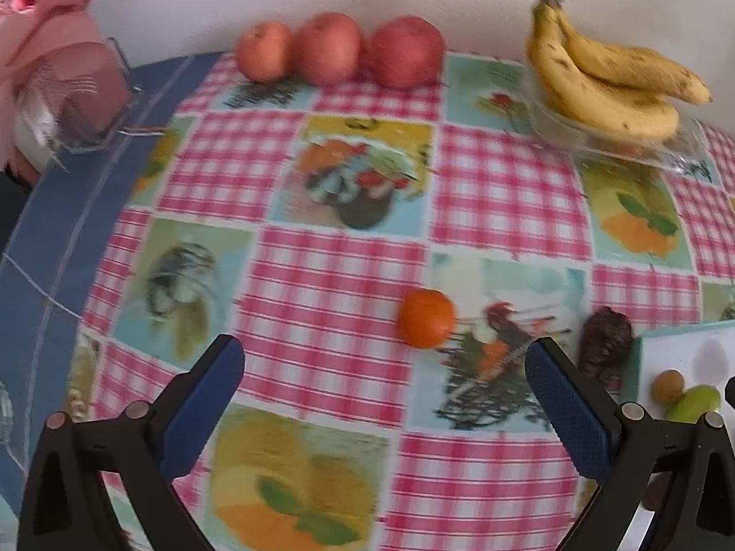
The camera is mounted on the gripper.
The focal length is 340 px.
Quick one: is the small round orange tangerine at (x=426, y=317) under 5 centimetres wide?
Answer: yes
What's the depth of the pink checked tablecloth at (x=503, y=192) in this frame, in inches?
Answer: 9.7 inches
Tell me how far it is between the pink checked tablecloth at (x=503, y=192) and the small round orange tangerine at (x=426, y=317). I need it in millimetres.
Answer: 122 millimetres
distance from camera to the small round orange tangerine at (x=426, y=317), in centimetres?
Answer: 18.4 centimetres
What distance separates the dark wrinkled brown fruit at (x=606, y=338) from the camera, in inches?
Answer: 6.6 inches
